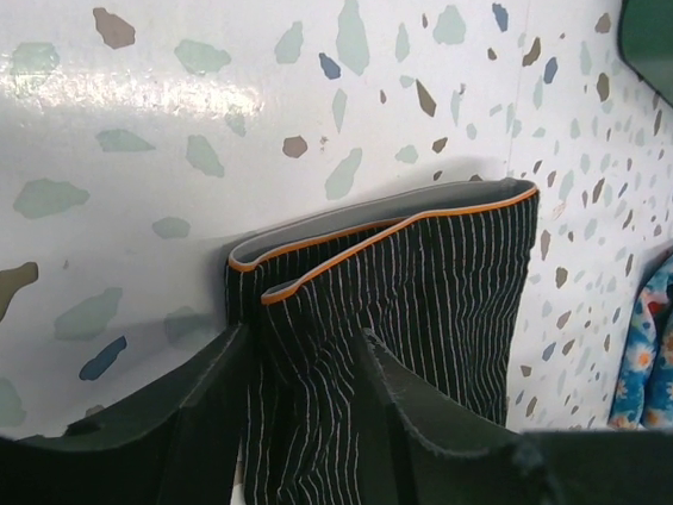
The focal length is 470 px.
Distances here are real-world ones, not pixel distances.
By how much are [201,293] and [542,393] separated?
292 mm

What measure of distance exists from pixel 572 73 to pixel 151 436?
11.86 inches

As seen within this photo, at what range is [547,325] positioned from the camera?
32.8 centimetres

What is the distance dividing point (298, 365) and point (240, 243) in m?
0.05

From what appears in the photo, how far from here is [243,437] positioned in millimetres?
170

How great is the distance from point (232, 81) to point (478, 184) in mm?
135

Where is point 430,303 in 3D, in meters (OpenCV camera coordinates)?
(0.039, 0.021, 0.195)

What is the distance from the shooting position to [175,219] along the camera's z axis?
0.470 feet

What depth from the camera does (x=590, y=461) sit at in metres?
0.03

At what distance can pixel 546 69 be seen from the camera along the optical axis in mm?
259

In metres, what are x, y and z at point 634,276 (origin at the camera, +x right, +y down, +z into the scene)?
(0.271, 0.022, 0.424)

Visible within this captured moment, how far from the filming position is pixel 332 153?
6.97 inches

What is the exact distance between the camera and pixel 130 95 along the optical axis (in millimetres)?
128

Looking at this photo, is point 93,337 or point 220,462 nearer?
point 220,462

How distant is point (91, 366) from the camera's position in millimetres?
135

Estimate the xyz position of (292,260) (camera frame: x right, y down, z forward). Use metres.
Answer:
(-0.015, 0.003, 0.155)

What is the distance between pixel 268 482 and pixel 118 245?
11.0cm

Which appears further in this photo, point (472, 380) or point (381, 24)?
point (472, 380)

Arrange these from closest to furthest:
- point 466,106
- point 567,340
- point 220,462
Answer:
point 220,462, point 466,106, point 567,340

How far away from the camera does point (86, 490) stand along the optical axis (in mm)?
46

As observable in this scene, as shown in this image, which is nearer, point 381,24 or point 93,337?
point 93,337

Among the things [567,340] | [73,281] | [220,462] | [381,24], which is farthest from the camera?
[567,340]

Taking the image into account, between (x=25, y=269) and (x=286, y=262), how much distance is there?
74mm
